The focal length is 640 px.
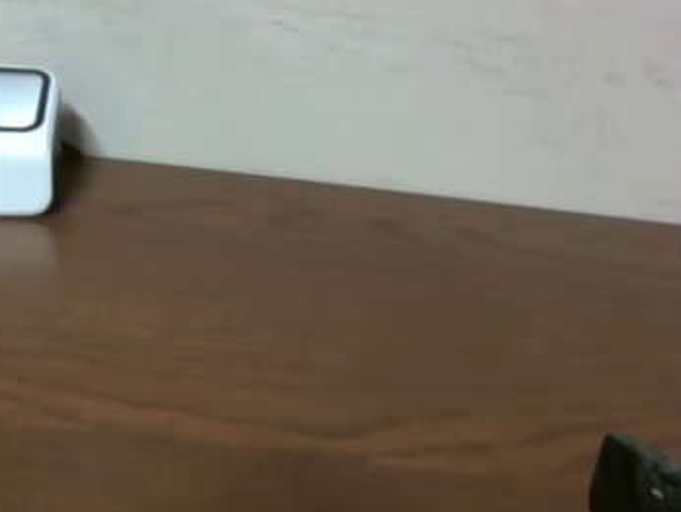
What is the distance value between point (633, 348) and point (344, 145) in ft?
0.93

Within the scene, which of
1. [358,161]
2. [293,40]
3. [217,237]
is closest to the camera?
[217,237]

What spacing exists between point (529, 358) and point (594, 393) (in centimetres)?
4.2

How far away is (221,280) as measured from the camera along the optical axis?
0.44 m

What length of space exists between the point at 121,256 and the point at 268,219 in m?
0.13

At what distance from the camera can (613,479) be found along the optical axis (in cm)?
9.5

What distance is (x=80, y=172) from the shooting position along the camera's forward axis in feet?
1.79

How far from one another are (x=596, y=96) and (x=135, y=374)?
44.7 centimetres

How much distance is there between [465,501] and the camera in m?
0.31

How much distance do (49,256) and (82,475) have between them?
198 mm

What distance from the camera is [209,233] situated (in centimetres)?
48.9

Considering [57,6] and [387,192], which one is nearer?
[57,6]

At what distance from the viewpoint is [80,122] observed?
55.9cm

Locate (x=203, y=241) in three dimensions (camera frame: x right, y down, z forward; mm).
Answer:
(-106, -11, 479)

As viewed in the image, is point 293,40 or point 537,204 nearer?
point 293,40

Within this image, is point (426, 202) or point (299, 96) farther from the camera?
point (426, 202)

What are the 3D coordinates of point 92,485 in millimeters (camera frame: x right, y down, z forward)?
(-114, 105, 276)

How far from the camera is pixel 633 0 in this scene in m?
0.53

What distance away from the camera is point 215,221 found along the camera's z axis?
509mm

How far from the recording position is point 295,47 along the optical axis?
0.54 metres

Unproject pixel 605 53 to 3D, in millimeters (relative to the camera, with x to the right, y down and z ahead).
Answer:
(215, -166, 550)

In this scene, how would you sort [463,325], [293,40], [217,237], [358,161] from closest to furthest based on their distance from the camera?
[463,325] < [217,237] < [293,40] < [358,161]

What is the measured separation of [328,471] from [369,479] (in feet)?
0.07
